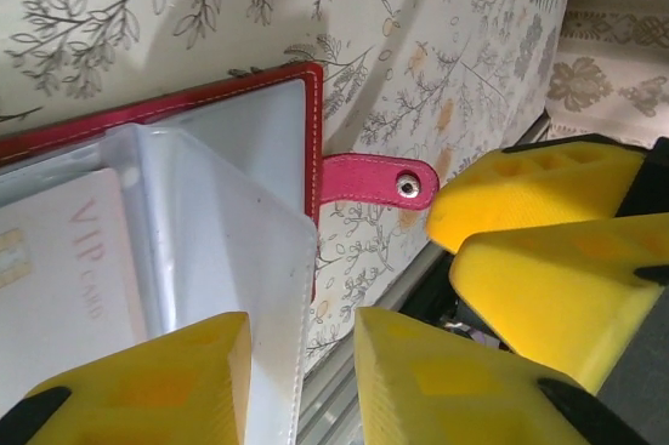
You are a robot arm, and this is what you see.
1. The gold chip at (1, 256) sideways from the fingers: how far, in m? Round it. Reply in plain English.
For the fingers to line up with the gold chip at (1, 256), the hand should shift 0.06 m to the left.
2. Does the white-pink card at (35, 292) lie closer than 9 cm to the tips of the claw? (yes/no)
Yes
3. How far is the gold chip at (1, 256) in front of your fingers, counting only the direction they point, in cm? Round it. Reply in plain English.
The fingertips would draw even with the gold chip at (1, 256) after a forward move of 1 cm.
